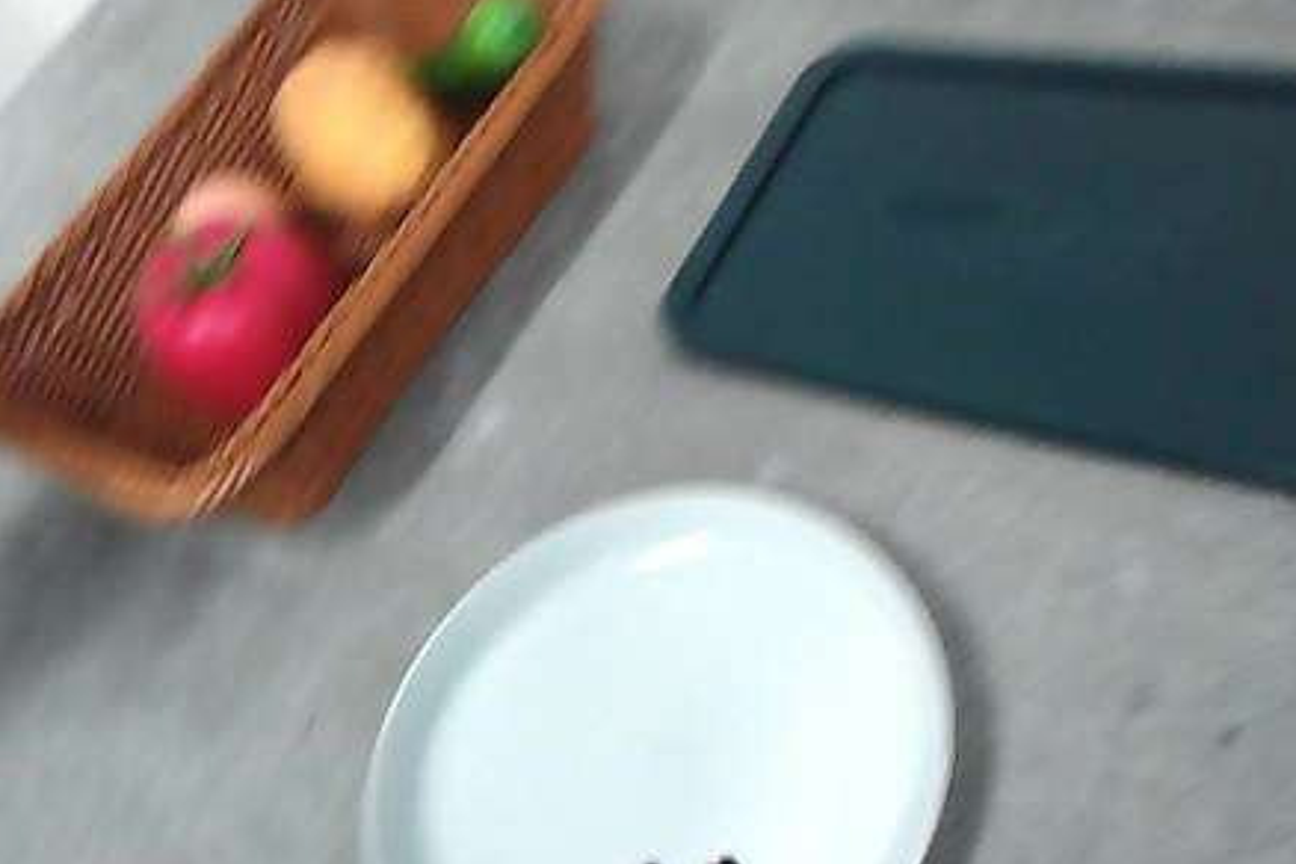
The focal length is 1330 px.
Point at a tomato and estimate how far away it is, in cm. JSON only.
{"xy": [229, 300], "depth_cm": 51.5}
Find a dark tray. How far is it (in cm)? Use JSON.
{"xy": [1188, 264], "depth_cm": 42.9}
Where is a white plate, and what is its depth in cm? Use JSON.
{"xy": [696, 676], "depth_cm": 42.1}
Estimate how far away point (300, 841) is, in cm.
45.0
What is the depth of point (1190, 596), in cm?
37.8
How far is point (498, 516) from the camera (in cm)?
49.2
